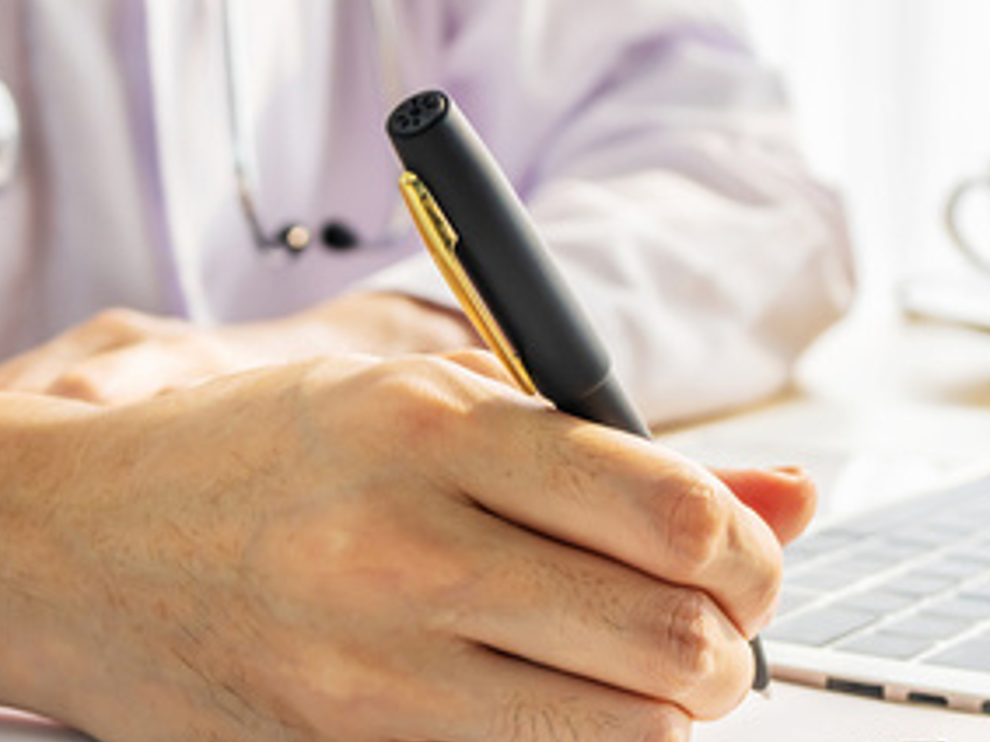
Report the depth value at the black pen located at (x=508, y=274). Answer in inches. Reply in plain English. 26.9 in from the camera.
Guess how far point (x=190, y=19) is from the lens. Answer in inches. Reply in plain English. Estimated at 46.7 in.
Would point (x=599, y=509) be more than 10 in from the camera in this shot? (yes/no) Yes
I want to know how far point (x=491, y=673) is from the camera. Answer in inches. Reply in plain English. Maybe 26.8 in.
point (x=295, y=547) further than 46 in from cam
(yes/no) No
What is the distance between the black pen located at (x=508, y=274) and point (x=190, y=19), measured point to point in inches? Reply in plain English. That's roughly 20.6 in.
